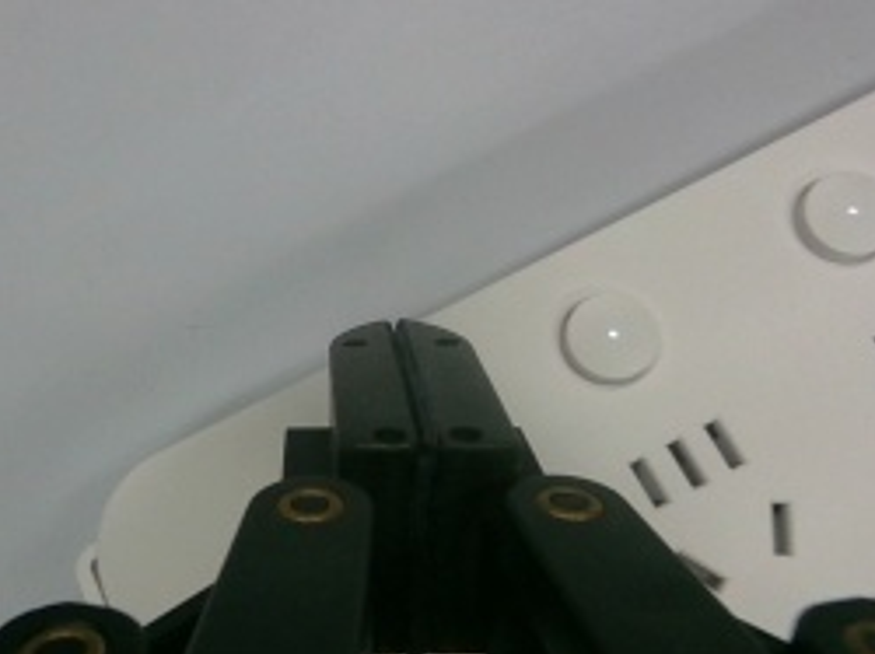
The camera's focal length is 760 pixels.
[request] Could the gripper sweep through the whole left half of the photo and hit the round white button at <610, 333>?
[reply] no
[request] Suppose the lens faces south horizontally: is the white power strip more to the east or west of the image centre?
[reply] west
[request] Suppose the white power strip gets flicked horizontally so it crosses the whole picture before leaving. Does it go right or left?
[reply] left
